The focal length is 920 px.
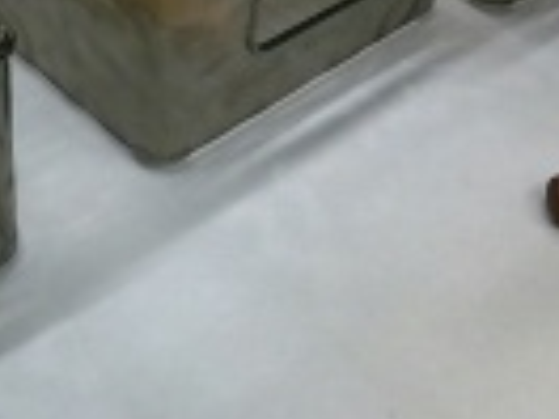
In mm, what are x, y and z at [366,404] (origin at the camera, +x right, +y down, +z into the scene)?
(22, 50, 241)

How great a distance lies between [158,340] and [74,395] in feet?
0.089

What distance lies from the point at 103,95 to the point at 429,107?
0.380 feet

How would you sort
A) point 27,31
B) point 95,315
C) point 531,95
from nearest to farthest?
point 95,315
point 27,31
point 531,95

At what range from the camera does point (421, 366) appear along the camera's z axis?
0.252 m

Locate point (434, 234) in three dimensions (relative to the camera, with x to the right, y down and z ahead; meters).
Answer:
(0.046, 0.007, 0.285)

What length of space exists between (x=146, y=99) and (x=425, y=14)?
0.470ft

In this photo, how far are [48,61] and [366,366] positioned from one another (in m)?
0.143

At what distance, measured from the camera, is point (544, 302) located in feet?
0.895

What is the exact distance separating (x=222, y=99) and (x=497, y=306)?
0.336 feet

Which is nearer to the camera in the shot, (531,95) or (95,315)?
(95,315)

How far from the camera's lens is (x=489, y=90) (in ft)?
1.106

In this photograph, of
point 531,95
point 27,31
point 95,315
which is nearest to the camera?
point 95,315

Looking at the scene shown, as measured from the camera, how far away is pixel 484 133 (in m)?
0.321

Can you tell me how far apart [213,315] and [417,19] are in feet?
0.532

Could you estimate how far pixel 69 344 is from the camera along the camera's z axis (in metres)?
0.240

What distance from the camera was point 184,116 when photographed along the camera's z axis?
0.902ft

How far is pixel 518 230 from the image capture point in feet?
0.957

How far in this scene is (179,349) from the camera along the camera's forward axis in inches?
9.61

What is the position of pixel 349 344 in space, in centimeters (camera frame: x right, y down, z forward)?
(1.8, 3.6, 25.3)

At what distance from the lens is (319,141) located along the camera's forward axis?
1.004 ft
